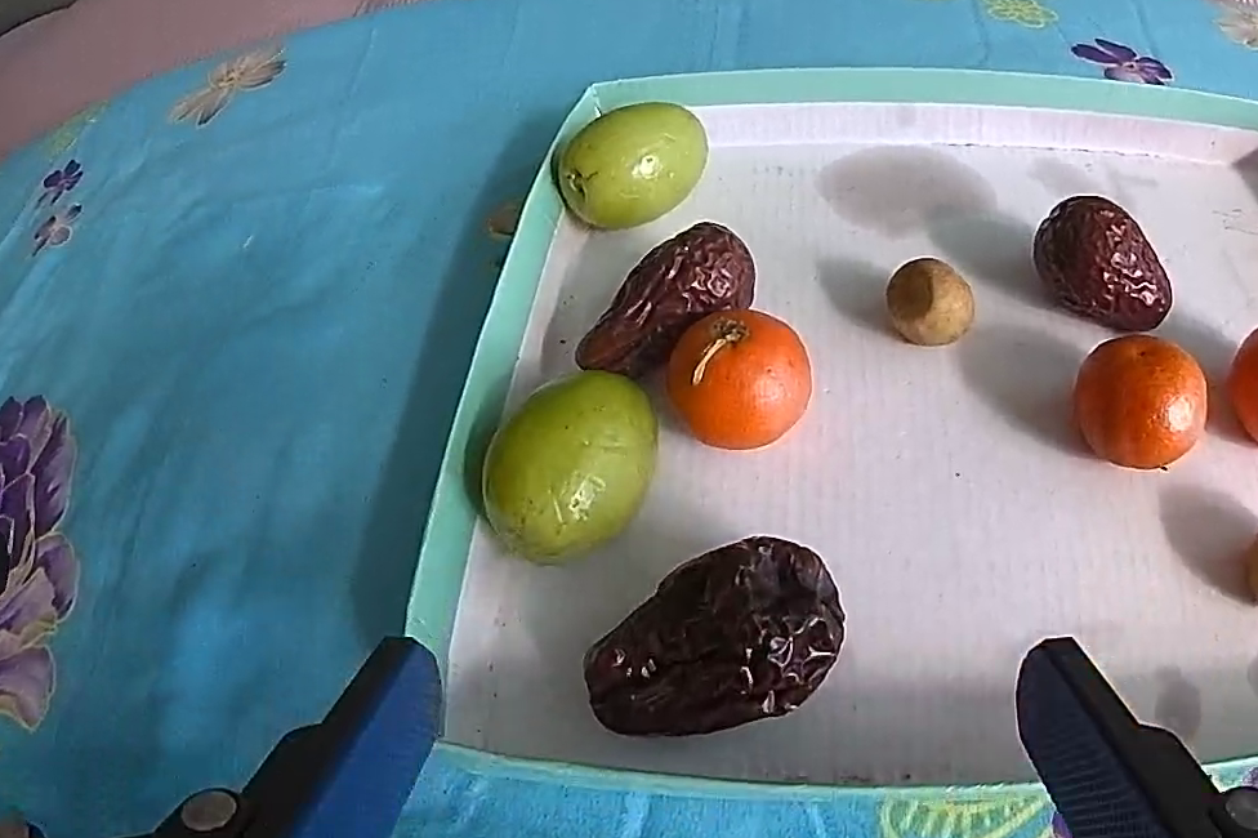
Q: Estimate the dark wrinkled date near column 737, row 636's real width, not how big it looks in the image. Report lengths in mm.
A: Approximately 35 mm
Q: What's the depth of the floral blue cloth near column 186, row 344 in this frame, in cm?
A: Approximately 26.0 cm
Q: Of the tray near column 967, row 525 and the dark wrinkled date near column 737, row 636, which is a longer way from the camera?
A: The tray
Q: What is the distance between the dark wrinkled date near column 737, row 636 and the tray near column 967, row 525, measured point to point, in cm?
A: Approximately 7.2 cm
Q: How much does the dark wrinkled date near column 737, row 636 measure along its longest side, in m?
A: Approximately 0.055 m
